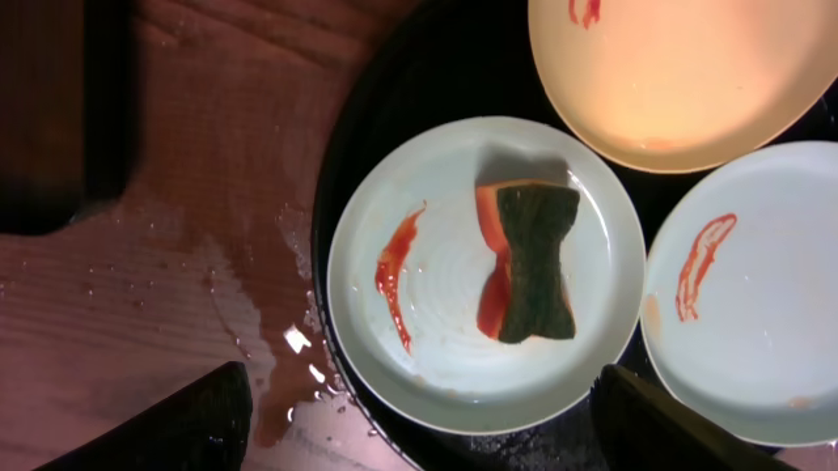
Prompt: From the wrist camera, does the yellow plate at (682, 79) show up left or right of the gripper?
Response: Right

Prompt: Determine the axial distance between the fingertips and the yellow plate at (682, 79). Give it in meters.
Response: 0.188 meters

